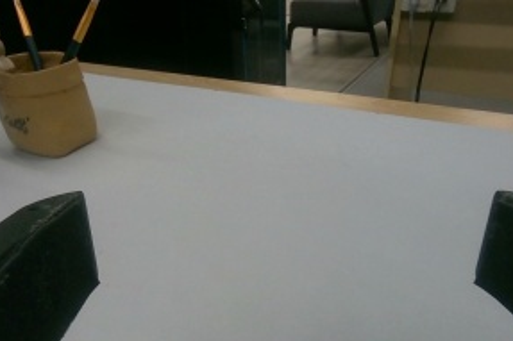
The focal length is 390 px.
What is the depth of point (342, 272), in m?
0.219
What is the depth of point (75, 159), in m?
0.352
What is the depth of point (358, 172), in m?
0.308
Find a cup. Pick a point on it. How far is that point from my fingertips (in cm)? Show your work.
Where the fingertips would meet: at (289, 236), depth ≈ 11.2 cm
Cup: at (45, 108), depth ≈ 32.9 cm
Ahead = object depth - fingertip depth = 32.9 - 11.2 = 21.7 cm
Right of the fingertips ≈ -19.0 cm
Down from the fingertips ≈ -9.7 cm
Total distance = sqrt(ahead^2 + right^2 + down^2) = sqrt(21.7^2 + (-19.0)^2 + (-9.7)^2) = 30.4 cm
